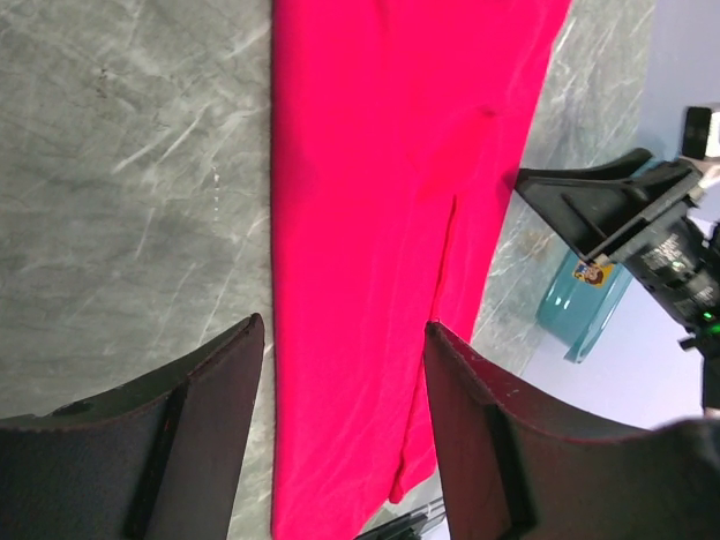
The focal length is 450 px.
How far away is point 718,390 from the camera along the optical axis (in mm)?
360

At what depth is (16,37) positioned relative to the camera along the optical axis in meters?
0.117

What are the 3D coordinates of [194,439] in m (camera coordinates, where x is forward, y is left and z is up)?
(0.091, 0.034, -0.035)

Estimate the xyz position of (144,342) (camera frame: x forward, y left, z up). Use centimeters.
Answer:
(18.7, 9.0, -3.0)

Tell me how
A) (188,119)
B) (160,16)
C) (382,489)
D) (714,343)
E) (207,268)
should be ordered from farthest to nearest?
(382,489)
(714,343)
(207,268)
(188,119)
(160,16)

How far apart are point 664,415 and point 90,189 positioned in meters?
0.958

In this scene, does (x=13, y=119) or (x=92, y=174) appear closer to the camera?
(x=13, y=119)

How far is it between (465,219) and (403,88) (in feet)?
0.498

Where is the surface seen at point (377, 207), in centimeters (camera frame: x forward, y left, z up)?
(26.0, -1.0, 3.6)

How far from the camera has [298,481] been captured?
1.098 ft

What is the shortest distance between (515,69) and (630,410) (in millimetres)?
764

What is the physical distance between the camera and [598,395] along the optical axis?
33.64 inches

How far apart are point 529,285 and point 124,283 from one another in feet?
1.844

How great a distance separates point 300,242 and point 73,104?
113 millimetres

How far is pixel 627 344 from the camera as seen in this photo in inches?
33.80

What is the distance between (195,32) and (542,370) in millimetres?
912

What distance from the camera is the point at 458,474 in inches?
3.90

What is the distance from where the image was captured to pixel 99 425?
0.202 feet

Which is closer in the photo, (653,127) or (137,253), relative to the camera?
(137,253)

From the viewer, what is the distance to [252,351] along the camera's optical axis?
136 millimetres

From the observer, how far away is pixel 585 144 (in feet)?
1.777

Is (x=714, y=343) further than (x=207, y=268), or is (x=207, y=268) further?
(x=714, y=343)

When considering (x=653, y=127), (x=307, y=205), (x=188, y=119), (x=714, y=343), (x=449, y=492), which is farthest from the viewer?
(x=653, y=127)
